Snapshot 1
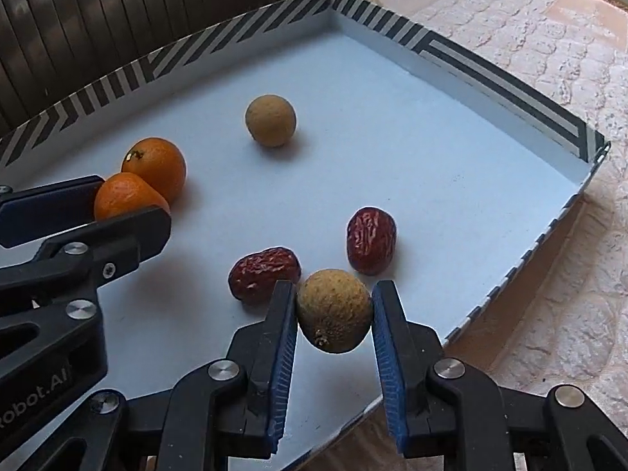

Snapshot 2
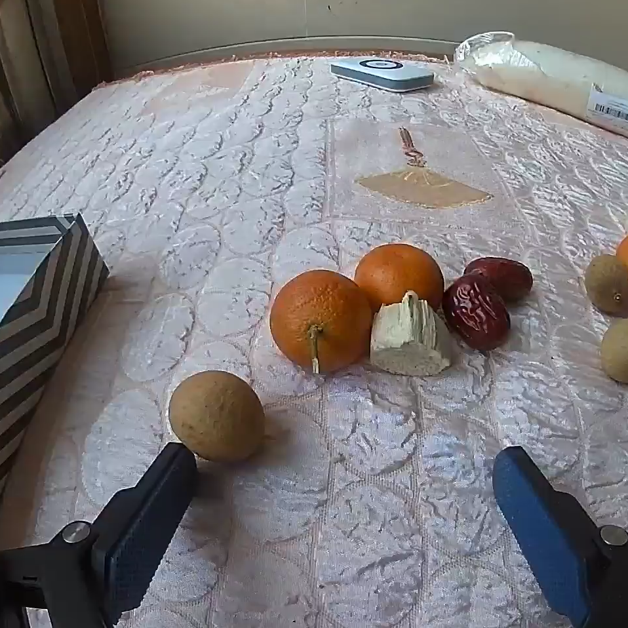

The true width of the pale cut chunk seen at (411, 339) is 1.0 inches.
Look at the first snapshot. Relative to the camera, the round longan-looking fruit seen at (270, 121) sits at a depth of 7.7 inches.
